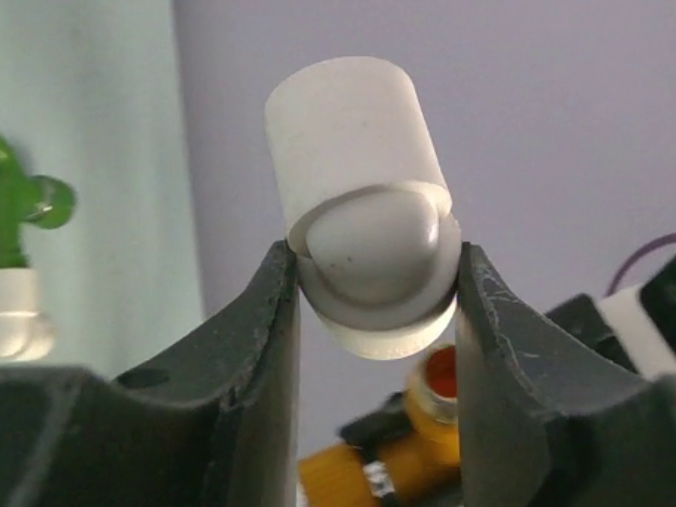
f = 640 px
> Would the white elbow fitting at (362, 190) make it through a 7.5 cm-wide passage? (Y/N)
Y.
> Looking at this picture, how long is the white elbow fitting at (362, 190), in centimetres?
6.4 cm.
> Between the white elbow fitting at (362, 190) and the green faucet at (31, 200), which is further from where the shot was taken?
The green faucet.
